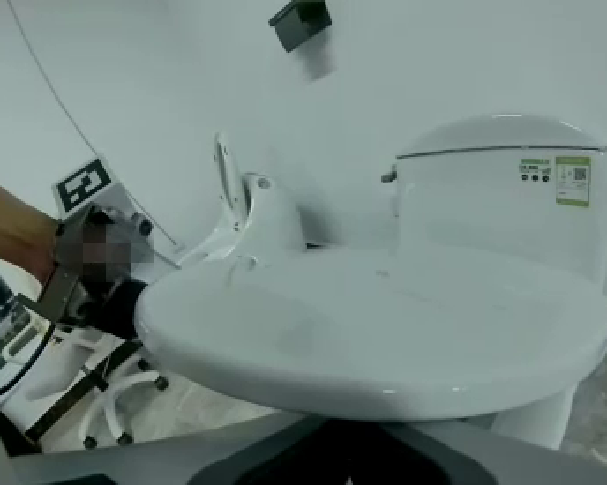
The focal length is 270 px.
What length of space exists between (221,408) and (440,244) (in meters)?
0.95

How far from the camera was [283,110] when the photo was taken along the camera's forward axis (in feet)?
3.78

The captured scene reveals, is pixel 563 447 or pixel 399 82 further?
pixel 399 82

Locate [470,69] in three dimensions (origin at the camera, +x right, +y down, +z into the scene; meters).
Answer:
(0.386, -0.441, 0.524)

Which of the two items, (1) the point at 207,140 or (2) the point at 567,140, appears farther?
(1) the point at 207,140

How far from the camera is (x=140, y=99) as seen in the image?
1.43 meters

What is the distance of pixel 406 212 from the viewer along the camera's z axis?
0.51 m

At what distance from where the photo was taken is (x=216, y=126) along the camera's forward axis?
1.70 m

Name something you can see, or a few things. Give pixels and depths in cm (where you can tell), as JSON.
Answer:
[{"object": "toilet lid", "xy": [369, 320]}, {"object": "sticker", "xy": [576, 182], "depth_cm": 25.2}]

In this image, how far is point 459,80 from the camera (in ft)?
1.83

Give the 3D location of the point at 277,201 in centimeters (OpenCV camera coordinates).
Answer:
(-10.5, -16.5, 109.4)

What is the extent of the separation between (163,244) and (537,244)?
1823 mm

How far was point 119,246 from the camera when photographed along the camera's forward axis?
0.23 meters

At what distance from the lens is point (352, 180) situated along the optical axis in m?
1.07

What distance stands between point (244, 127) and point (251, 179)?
534 millimetres

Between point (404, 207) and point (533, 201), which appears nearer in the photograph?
point (533, 201)

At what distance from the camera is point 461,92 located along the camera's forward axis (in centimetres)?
57.1

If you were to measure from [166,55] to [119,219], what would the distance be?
69.60 inches
